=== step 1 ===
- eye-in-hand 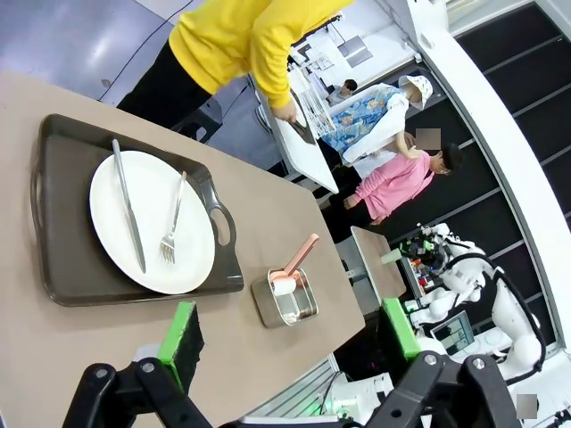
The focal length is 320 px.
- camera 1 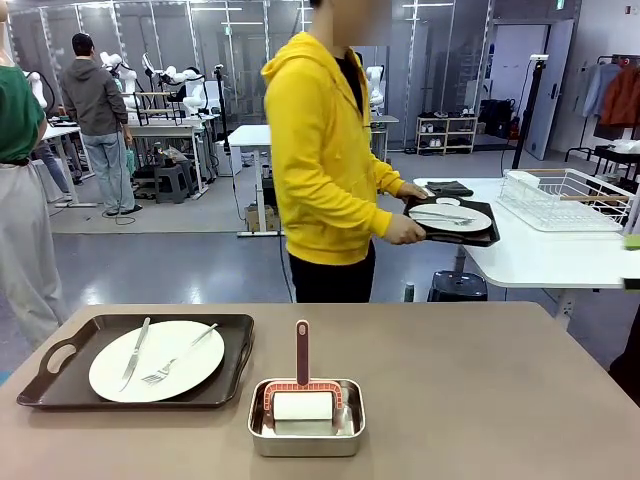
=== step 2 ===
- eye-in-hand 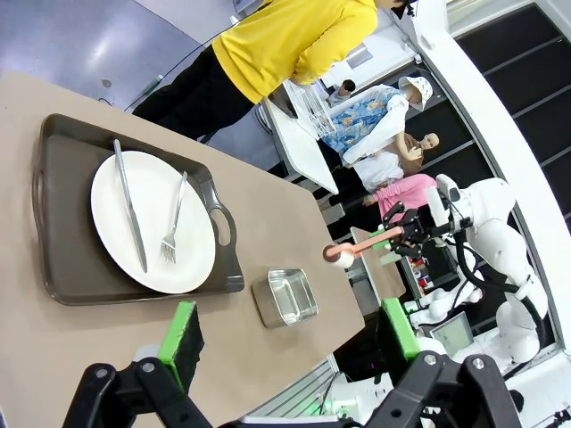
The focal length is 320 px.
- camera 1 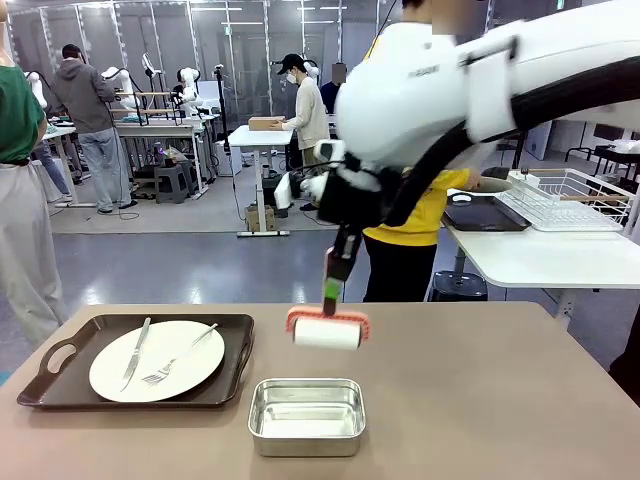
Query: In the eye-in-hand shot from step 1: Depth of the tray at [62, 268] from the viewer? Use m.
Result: 0.33 meters
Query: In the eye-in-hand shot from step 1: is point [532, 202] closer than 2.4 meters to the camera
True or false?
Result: False
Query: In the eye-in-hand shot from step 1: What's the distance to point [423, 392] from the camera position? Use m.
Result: 0.08 meters
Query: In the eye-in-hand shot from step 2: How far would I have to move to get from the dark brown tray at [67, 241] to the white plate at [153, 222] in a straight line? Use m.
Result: 0.16 meters
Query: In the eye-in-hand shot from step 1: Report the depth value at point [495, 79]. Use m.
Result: 3.93 meters
